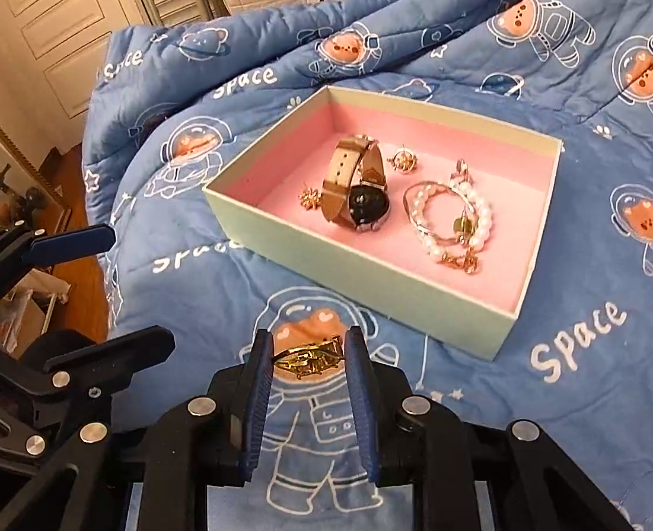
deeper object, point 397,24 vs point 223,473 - Point 397,24
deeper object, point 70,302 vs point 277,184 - Point 70,302
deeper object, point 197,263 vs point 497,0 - Point 497,0
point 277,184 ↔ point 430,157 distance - 12.7 centimeters
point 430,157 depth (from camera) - 28.0 centimeters
